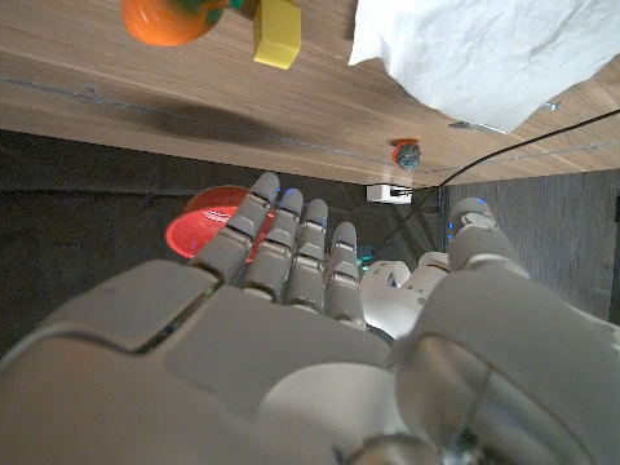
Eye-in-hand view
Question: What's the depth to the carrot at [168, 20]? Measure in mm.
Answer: 153 mm

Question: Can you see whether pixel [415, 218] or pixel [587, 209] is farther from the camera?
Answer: pixel [587, 209]

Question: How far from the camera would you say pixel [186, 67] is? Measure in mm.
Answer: 274 mm

